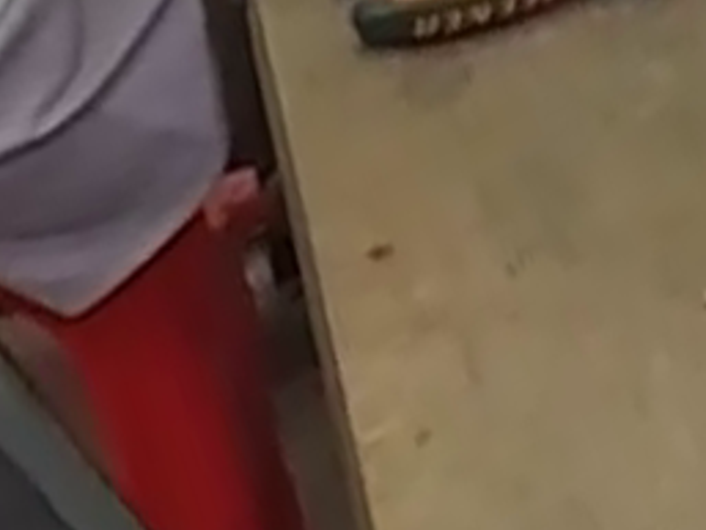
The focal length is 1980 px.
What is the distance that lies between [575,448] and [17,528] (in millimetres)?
393

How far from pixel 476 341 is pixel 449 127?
95 millimetres

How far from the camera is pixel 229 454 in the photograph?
1178 millimetres

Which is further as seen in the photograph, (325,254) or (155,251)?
(155,251)

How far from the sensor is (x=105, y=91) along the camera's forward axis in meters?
0.93

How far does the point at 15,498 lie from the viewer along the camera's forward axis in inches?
33.08

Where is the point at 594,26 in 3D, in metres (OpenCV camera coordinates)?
(0.079, -0.078, 0.642)

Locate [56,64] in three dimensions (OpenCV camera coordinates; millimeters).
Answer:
(-136, -92, 931)

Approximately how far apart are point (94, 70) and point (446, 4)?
1.120ft

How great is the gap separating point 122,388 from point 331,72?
0.50 meters

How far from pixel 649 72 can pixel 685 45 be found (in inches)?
0.82

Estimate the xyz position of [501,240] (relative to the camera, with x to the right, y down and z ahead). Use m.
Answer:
(0.043, -0.007, 0.570)

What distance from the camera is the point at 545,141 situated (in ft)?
1.97

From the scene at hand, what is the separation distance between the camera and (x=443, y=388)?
53.1 centimetres

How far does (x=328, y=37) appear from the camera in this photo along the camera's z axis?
2.145ft

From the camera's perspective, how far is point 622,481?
1.665ft

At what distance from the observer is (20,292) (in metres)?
1.05

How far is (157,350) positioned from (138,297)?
0.05 m

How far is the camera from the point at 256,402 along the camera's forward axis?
1159mm
